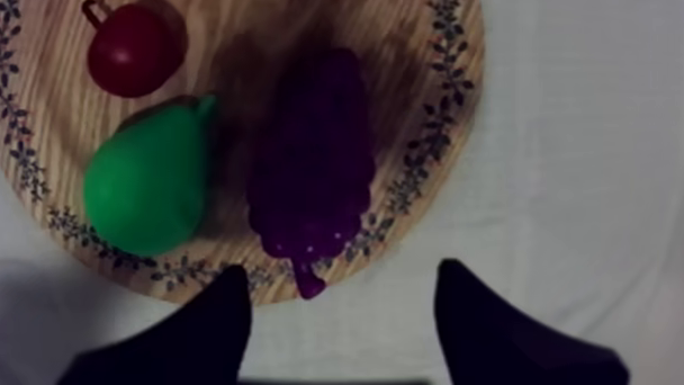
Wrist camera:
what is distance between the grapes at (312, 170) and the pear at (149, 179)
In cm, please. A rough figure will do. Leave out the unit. 8
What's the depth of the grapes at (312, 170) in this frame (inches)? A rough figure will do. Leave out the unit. 8
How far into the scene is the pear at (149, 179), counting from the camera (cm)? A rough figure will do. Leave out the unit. 18
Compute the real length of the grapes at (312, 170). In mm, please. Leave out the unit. 111
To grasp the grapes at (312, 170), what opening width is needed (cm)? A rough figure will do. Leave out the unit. 6
